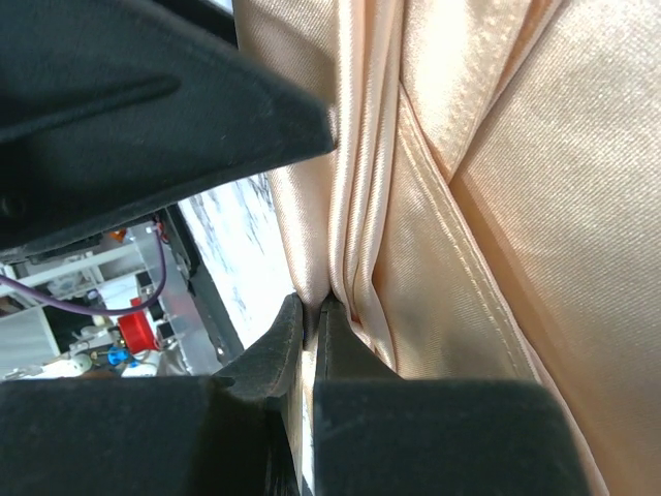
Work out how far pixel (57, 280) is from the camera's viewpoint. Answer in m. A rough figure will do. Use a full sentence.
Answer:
The range from the camera to pixel (57, 280) is 2.08 m.
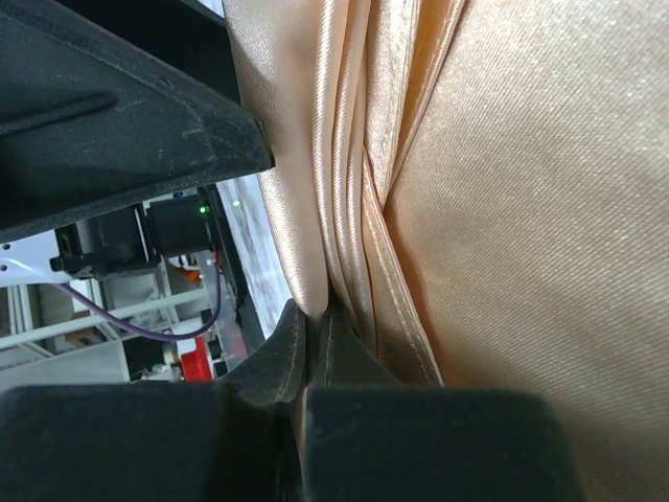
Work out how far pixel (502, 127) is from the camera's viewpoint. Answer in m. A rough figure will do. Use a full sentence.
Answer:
The range from the camera to pixel (502, 127) is 0.07 m.
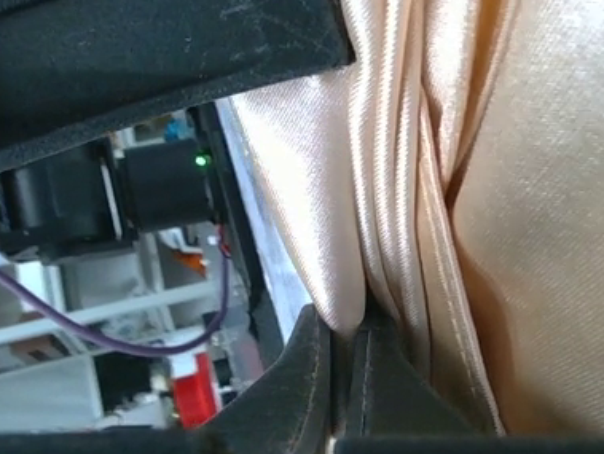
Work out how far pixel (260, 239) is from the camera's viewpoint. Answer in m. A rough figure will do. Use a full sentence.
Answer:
The range from the camera to pixel (260, 239) is 0.38 m.
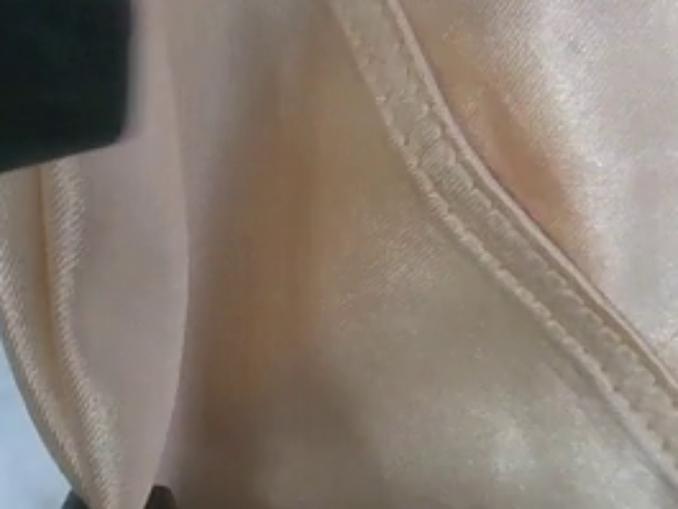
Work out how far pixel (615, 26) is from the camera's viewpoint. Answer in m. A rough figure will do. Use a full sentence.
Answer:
The range from the camera to pixel (615, 26) is 0.13 m.
